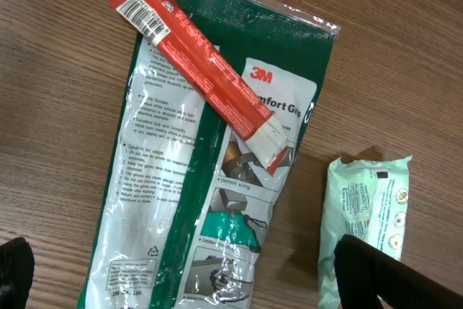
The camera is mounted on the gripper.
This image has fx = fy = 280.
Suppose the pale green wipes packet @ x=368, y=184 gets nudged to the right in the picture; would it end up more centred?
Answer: no
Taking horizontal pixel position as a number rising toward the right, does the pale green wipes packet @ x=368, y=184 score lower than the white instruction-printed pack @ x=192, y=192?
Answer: no
